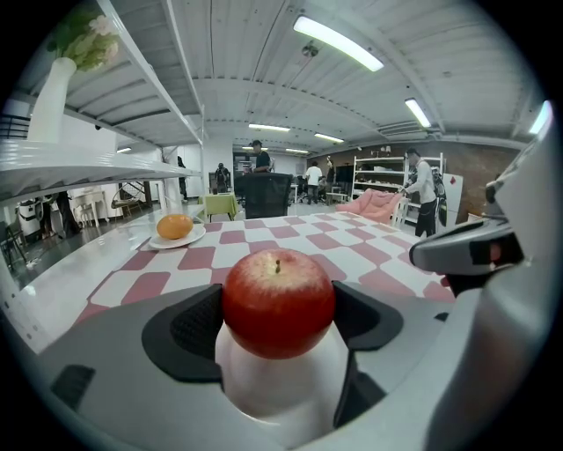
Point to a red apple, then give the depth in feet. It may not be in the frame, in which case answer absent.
(278, 303), 0.2 feet
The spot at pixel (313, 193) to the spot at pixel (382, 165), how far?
~9.1 feet
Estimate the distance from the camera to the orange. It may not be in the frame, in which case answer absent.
~0.9 feet
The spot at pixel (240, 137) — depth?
~14.6 feet
